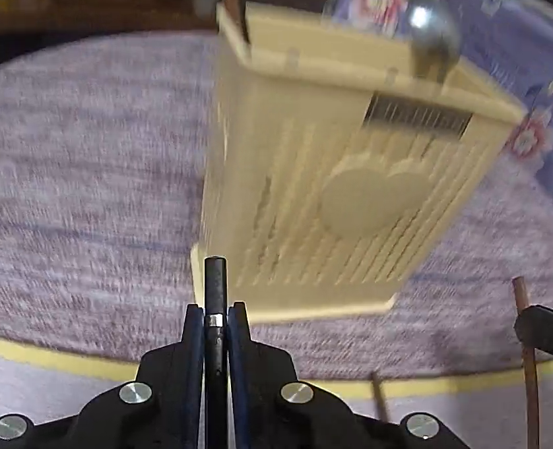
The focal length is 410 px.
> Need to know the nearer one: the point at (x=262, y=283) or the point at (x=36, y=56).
point at (x=262, y=283)
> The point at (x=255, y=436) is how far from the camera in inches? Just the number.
2.8
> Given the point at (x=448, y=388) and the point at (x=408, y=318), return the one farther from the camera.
point at (x=408, y=318)
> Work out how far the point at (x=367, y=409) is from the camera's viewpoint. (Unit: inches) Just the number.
8.1
